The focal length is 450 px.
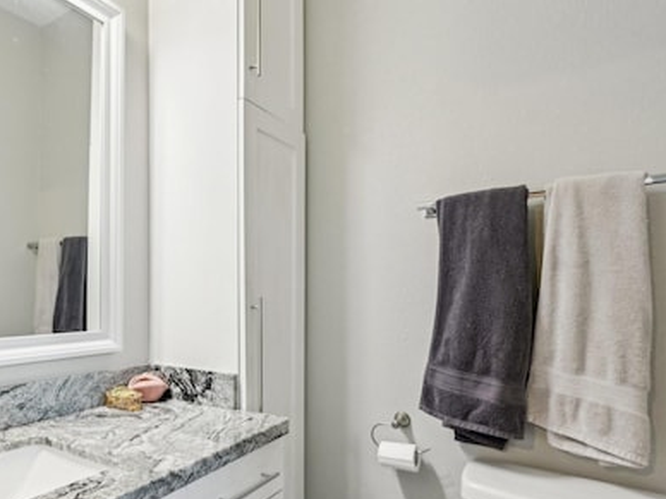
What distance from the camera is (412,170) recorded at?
1.47 metres

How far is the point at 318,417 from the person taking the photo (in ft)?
4.98

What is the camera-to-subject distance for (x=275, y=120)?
1425 mm

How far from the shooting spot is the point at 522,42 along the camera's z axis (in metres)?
1.38

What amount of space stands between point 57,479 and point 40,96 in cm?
98

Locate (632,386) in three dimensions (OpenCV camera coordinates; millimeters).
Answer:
(642, 309, 1093)

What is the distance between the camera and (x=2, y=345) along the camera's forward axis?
964mm

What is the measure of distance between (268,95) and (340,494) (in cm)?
132

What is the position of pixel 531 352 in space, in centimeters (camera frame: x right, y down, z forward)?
(47, 26, 119)

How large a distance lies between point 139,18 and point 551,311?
1491mm

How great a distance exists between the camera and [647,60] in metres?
1.26

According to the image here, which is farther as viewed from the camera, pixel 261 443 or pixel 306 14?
pixel 306 14

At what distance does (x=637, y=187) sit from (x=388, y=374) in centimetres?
78

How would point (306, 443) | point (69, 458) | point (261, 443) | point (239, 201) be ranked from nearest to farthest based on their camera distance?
point (69, 458) → point (261, 443) → point (239, 201) → point (306, 443)

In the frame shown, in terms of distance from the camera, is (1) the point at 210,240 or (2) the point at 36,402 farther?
(1) the point at 210,240

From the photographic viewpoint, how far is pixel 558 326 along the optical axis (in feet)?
3.84

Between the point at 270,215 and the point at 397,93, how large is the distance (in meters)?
0.56

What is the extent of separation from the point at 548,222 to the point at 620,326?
0.28 meters

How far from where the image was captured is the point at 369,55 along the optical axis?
5.09 ft

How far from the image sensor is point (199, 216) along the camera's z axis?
52.0 inches

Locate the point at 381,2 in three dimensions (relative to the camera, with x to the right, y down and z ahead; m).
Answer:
(0.14, -0.78, 1.55)

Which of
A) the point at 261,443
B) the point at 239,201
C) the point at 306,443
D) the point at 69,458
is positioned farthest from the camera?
the point at 306,443

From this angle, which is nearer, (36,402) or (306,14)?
(36,402)
